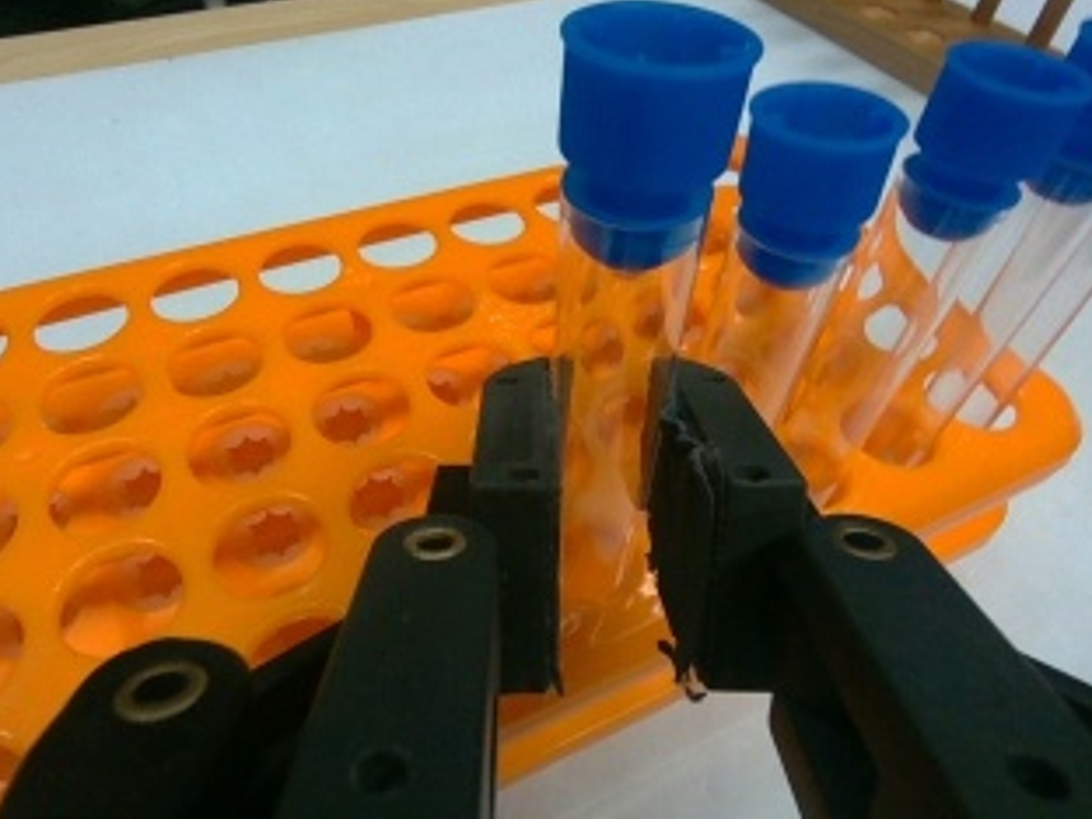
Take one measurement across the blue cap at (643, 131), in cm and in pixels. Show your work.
True span ≈ 1.5 cm
Opposite edges: (560, 106), (727, 158)
Span in the image = √((727 − 560)² + (158 − 106)²) = 175 px
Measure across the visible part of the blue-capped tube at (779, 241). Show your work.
True span ≈ 3.4 cm
Opposite edges: (730, 371), (839, 87)
Span in the image = √((839 − 730)² + (371 − 87)²) = 304 px
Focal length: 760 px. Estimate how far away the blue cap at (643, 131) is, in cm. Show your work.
Distance = focal length × true span ÷ span in the image = 760 × 1.5 ÷ 175 = 6.5 cm
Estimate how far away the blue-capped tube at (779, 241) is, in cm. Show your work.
Distance = focal length × true span ÷ span in the image = 760 × 3.4 ÷ 304 = 8.5 cm
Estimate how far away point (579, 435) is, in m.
0.08
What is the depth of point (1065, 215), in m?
0.11
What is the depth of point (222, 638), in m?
0.11
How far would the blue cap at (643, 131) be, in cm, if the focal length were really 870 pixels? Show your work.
Distance = focal length × true span ÷ span in the image = 870 × 1.5 ÷ 175 = 7.5 cm
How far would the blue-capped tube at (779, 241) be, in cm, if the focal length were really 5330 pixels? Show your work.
Distance = focal length × true span ÷ span in the image = 5330 × 3.4 ÷ 304 = 59.6 cm
